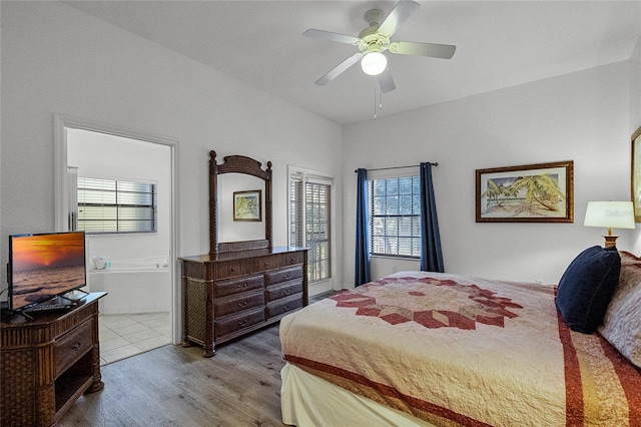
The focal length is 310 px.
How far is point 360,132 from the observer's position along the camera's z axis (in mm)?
5355

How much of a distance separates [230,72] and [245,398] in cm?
330

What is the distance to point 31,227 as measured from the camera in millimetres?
2258

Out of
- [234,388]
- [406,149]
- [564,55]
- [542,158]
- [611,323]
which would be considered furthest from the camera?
[406,149]

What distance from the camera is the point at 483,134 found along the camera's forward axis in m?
4.18

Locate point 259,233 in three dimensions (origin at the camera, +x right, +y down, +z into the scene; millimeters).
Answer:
(-791, 255, 4039)

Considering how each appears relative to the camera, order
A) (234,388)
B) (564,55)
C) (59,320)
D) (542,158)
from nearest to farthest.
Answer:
(59,320) → (234,388) → (564,55) → (542,158)

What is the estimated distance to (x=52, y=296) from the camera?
2045 millimetres

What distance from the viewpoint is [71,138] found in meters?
4.78

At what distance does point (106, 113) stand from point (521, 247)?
4735 millimetres

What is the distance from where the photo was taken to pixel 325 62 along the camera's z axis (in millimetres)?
3340

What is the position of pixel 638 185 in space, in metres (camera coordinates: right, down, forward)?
(3.02, -0.26, 2.94)

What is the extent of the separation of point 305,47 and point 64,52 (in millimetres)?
1994

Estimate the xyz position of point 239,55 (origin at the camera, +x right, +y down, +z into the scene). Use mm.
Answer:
(-833, -1629, 3197)

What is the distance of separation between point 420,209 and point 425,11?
9.05 ft

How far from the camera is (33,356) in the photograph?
1.79 metres

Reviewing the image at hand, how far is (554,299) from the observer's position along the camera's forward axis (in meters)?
2.21

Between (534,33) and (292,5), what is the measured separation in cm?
218

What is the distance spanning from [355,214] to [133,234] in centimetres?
386

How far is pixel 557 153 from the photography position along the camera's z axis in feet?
12.1

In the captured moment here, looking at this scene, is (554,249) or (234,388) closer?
(234,388)

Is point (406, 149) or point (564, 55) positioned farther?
point (406, 149)

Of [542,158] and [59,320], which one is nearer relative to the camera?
[59,320]
